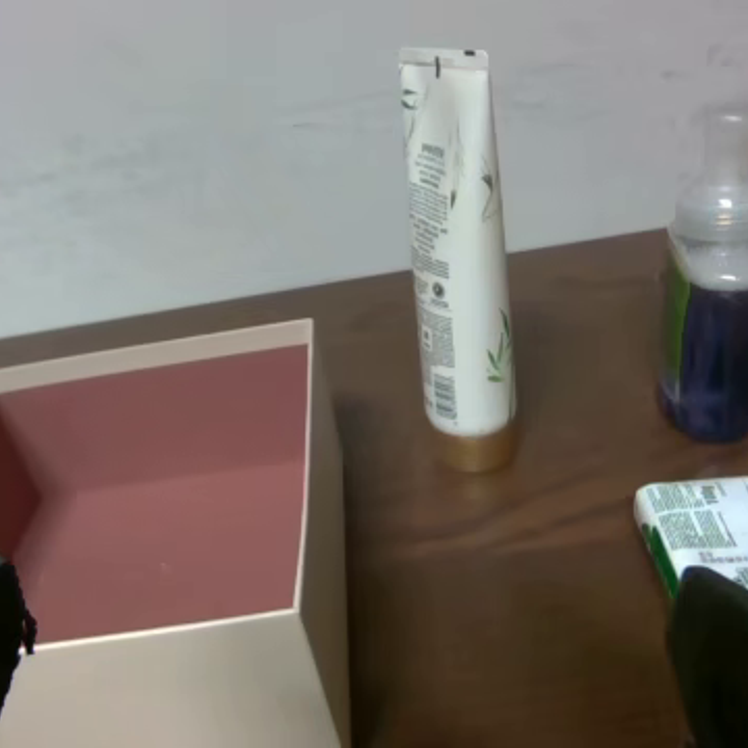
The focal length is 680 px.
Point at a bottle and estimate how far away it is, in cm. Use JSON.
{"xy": [719, 283], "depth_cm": 30.7}
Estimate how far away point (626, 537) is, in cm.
30.9
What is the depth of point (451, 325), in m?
0.322
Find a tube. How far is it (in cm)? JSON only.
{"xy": [460, 283], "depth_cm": 30.8}
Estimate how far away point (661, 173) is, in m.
0.569
